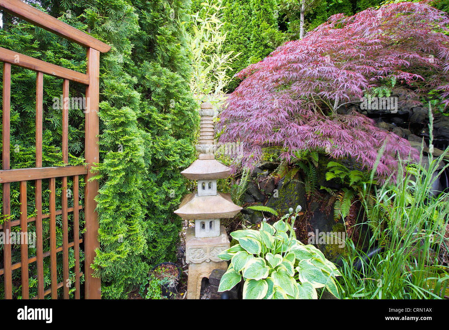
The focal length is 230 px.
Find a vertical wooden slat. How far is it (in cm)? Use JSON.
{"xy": [93, 184], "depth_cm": 134.6}
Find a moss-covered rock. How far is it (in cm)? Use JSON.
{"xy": [287, 196], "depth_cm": 179.1}
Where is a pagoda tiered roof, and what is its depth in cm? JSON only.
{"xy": [207, 207], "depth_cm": 139.1}
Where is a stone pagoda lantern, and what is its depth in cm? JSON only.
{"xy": [206, 209], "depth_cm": 138.2}
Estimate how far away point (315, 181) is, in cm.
175.6
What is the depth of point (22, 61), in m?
1.043
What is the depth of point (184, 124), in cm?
176.9
